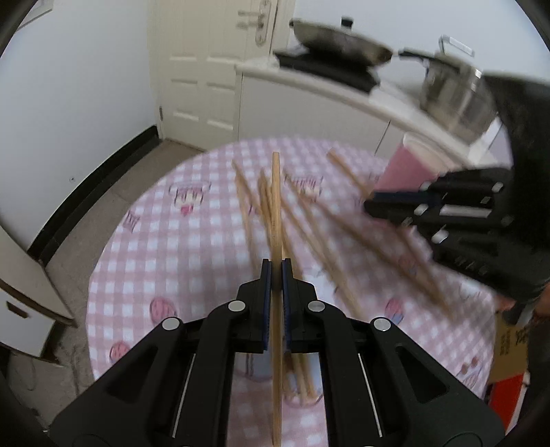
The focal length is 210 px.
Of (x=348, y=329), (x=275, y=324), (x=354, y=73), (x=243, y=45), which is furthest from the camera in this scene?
(x=243, y=45)

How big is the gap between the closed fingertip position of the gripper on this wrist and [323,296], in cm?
8.9

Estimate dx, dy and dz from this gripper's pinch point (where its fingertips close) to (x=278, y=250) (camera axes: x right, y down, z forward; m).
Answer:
(0.001, -0.010, 0.009)

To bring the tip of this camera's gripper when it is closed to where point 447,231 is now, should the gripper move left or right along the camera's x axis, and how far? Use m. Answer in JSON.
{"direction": "right", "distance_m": 0.097}

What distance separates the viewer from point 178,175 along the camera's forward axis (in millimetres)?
265

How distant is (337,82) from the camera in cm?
44.4

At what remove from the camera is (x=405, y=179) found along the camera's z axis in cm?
20.0

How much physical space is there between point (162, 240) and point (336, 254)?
0.19 meters

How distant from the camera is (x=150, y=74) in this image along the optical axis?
104.9 cm

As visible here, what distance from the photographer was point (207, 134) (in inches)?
51.36

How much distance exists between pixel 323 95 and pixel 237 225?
37.3cm

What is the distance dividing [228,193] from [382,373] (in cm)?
24.0

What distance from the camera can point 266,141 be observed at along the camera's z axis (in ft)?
1.11

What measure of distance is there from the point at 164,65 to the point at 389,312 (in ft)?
5.15

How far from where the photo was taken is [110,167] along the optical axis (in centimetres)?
113.2

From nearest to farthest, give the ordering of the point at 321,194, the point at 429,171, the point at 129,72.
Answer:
the point at 429,171
the point at 321,194
the point at 129,72

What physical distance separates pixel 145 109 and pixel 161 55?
1.445 feet

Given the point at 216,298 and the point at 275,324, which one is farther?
the point at 216,298

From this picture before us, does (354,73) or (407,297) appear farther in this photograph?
(354,73)

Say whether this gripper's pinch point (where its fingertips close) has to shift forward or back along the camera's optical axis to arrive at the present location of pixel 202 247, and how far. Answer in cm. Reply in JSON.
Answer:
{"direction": "forward", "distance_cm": 7.5}

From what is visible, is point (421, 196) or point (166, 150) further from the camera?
point (166, 150)

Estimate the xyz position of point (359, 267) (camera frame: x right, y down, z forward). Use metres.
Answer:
(0.091, 0.061, 0.215)

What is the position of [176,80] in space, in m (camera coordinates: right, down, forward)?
(-0.636, -0.836, 1.054)

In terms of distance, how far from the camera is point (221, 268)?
0.640 feet

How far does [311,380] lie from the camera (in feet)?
0.45

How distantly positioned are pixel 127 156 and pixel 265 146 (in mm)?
1450

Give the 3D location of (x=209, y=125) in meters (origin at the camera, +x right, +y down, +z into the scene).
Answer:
(-0.429, -0.556, 1.244)
